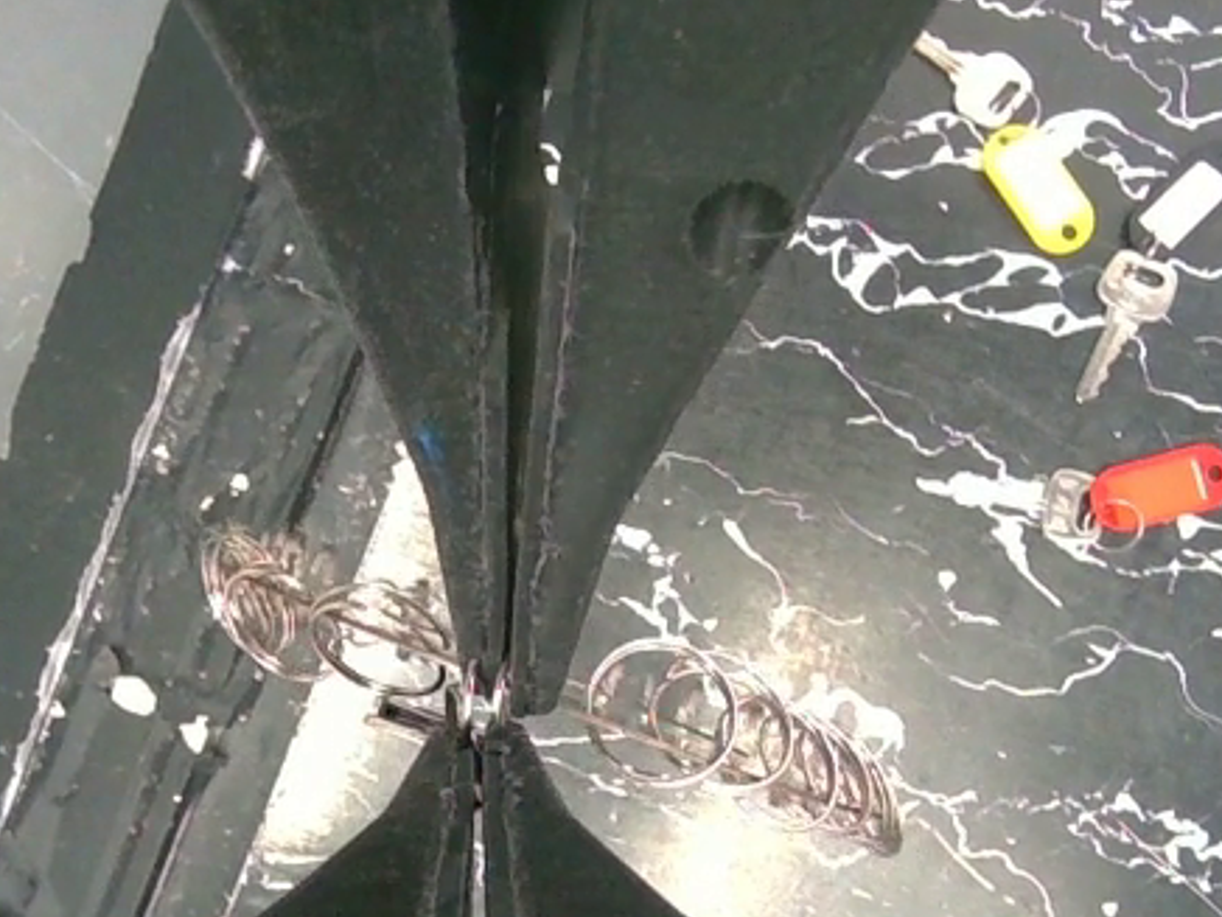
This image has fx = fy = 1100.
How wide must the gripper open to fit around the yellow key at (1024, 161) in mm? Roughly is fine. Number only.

22

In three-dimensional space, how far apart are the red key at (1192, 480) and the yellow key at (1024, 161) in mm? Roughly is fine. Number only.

124

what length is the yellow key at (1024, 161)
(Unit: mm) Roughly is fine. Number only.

49

